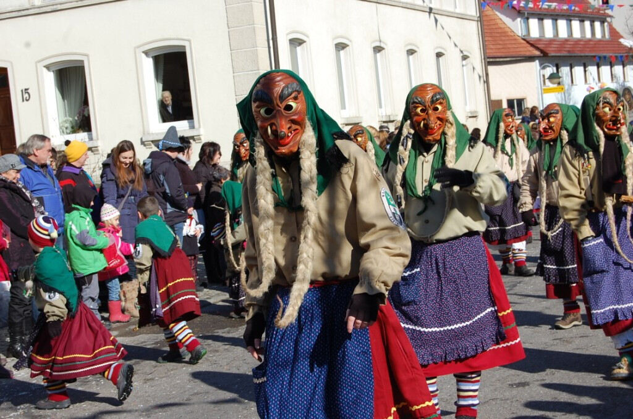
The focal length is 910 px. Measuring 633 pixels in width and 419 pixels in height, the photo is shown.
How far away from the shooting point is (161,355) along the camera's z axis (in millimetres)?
8383

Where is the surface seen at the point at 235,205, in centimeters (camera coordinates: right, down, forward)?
(-80, -4, 896)

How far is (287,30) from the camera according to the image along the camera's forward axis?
1755 centimetres

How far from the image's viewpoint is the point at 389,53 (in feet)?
73.5

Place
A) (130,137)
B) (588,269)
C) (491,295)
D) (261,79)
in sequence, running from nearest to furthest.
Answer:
1. (261,79)
2. (491,295)
3. (588,269)
4. (130,137)

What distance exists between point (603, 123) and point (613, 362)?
1759 mm

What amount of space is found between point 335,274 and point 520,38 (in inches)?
1677

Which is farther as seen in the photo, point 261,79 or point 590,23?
point 590,23

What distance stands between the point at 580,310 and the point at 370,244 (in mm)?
5683

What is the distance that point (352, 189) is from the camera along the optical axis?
3652 mm

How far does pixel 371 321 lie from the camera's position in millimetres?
3465

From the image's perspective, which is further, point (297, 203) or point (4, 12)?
point (4, 12)

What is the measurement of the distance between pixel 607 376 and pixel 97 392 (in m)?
3.91

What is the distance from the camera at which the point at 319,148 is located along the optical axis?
146 inches

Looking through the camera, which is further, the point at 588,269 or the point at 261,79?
the point at 588,269

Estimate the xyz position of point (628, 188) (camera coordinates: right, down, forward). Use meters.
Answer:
(2.10, -0.14, 6.07)

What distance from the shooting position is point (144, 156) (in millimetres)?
17312

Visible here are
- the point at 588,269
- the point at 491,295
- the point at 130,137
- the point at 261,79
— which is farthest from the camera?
the point at 130,137

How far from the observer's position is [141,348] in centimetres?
877

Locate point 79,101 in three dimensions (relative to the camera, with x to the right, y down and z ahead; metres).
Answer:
(-4.74, -2.16, 18.09)

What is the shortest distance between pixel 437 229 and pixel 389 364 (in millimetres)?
1698

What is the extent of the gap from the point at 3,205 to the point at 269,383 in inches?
236

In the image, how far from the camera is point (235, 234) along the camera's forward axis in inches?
348
